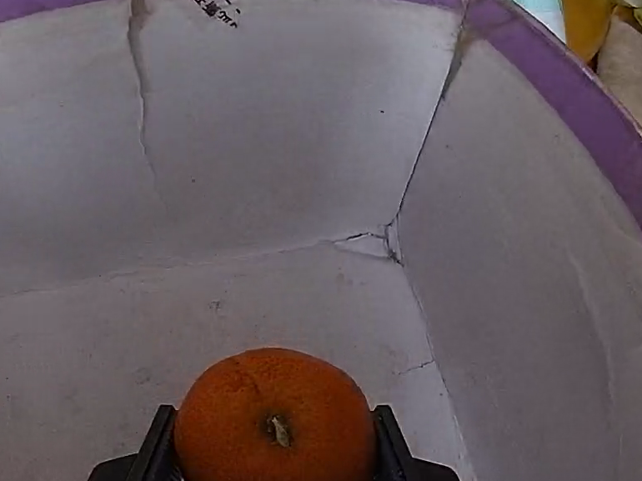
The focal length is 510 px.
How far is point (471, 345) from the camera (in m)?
0.156
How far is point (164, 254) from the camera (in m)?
0.180
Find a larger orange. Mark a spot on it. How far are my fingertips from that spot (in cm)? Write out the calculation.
Where the fingertips would meet: pixel (279, 435), depth ≈ 12.9 cm
Larger orange: pixel (273, 446), depth ≈ 9.4 cm
Ahead = object depth − fingertip depth = 9.4 − 12.9 = -3.5 cm
Right of the fingertips ≈ -0.2 cm
Down from the fingertips ≈ -0.8 cm
Total distance = √(ahead² + right² + down²) = √((-3.5)² + (-0.2)² + (-0.8)²) = 3.6 cm
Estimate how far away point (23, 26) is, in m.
0.103
